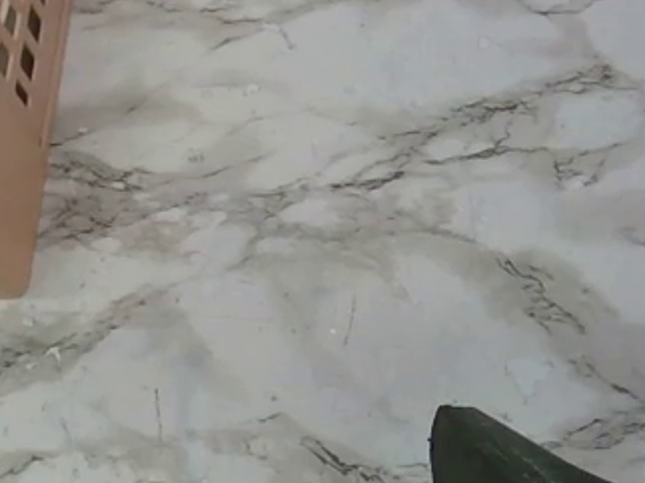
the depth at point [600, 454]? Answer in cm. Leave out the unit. 28.2
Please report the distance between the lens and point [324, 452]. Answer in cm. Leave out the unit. 28.9
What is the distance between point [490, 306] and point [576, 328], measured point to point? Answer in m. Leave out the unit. 0.032
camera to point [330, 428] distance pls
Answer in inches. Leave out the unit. 11.5
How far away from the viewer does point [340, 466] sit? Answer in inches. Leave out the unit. 11.3
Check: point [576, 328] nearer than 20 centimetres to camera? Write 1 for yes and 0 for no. 0
